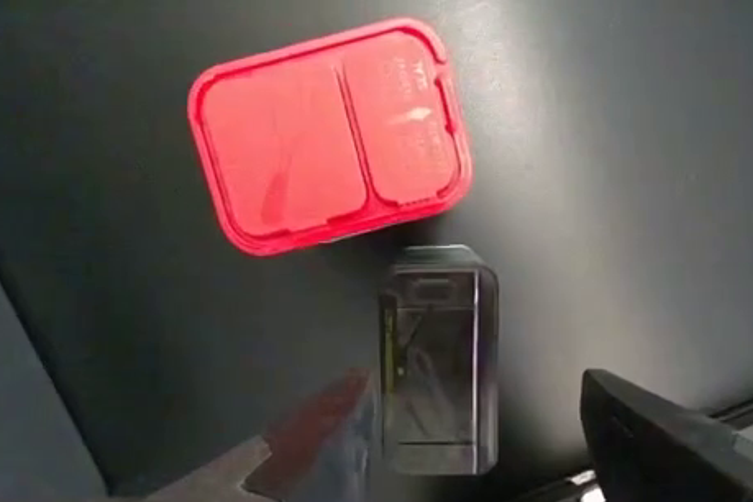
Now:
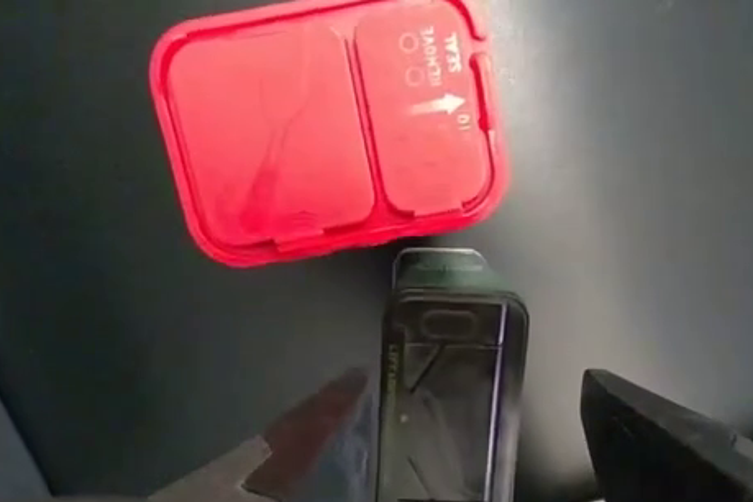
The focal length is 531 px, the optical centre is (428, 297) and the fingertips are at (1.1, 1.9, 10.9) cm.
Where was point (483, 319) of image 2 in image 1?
[460, 285]
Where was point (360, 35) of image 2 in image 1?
[347, 66]
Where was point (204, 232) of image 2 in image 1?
[232, 226]
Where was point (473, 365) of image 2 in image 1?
[455, 323]
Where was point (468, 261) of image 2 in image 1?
[456, 250]
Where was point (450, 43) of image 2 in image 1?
[417, 67]
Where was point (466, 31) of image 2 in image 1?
[430, 57]
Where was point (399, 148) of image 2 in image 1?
[383, 151]
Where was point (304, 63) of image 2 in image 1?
[305, 91]
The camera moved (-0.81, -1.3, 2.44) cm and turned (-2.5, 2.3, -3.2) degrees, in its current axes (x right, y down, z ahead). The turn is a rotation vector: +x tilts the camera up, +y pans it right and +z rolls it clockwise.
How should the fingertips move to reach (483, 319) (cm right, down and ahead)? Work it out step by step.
In image 1: (460, 285)
Lens distortion: small
With the camera's turn undone = (460, 285) rotated by (2.5, -2.3, 3.2) degrees = (440, 263)
Parallax in y = 263 - 319 = -56 px
Pixels from centre = 263 - 297 = -34 px
Depth = (focal length × move down - pixels from centre × move ahead) / parallax = (531 × (-1.3) - (-34) × 2.44) / (-56) = (-690.3 - (-82.96)) / (-56) = -607.34 / (-56) = 10.8 cm
Right of the camera = (x - centre x) × depth / focal length = (483 - 428) × 10.8 / 531 = 1.1 cm
Down from the camera = (y - centre y) × depth / focal length = (319 - 297) × 10.8 / 531 = 0.4 cm
Offset = (right, down, depth) - fingertips = (1.1, 0.4, 10.8) - (1.1, 1.9, 10.9) = (0.0, -1.5, -0.1) cm
Between the fingers? maybe
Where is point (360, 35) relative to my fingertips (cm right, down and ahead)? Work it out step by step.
In image 1: (347, 66)
Lens distortion: small
With the camera's turn undone = (347, 66) rotated by (2.5, -2.3, 3.2) degrees = (337, 31)
Parallax in x = 337 - 360 = -23 px
Pixels from centre = 337 - 428 = -91 px
Depth = (focal length × move right - pixels from centre × move ahead) / parallax = (531 × (-0.81) - (-91) × 2.44) / (-23) = (-430.11 - (-222.04)) / (-23) = -208.07 / (-23) = 9.0 cm
Right of the camera = (x - centre x) × depth / focal length = (360 - 428) × 9.0 / 531 = -1.2 cm
Down from the camera = (y - centre y) × depth / focal length = (35 - 297) × 9.0 / 531 = -4.4 cm
Offset = (right, down, depth) - fingertips = (-1.2, -4.4, 9.0) - (1.1, 1.9, 10.9) = (-2.3, -6.3, -1.9) cm
Between the fingers? no
